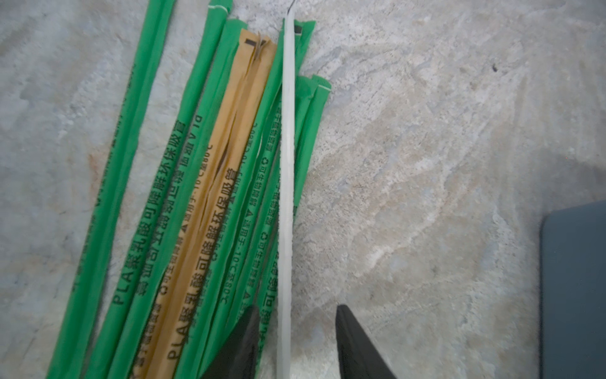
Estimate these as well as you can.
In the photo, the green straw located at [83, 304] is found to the left of the gripper.
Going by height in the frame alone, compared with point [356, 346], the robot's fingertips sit higher.
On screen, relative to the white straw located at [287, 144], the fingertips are lower.
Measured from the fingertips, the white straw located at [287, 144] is 0.081 metres away.
